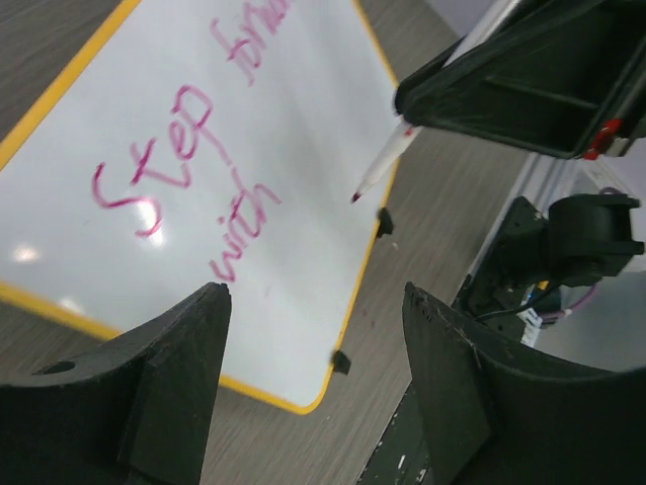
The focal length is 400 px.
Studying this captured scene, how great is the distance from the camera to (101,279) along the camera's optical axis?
18.9 cm

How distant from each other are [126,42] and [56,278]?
123 millimetres

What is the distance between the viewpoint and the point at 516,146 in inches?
7.04

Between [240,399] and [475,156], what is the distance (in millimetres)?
425

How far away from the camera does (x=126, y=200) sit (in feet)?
0.655

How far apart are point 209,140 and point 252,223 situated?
2.43 inches

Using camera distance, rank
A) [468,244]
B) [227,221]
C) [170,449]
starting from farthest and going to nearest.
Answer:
[468,244]
[227,221]
[170,449]

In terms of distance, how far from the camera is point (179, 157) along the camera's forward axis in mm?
225

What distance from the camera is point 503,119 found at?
177 millimetres

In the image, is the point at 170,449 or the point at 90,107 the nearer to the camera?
the point at 170,449

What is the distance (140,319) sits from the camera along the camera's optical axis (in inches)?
8.11

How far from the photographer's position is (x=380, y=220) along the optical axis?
41.0 centimetres

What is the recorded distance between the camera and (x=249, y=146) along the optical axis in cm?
26.9

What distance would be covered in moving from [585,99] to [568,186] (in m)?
0.511

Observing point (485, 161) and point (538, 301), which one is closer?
point (538, 301)

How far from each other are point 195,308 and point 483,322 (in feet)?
1.370

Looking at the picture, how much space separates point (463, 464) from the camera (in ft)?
0.287

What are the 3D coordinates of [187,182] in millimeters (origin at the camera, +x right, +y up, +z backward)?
(-78, 35, -230)

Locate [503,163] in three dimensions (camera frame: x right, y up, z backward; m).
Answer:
(0.256, 0.112, -0.560)

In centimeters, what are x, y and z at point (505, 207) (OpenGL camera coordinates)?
(24.8, 4.8, -53.7)

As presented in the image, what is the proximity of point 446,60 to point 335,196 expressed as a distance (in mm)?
186

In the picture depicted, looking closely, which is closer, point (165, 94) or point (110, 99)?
point (110, 99)

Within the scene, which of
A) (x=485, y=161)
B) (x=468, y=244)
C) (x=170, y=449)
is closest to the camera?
(x=170, y=449)
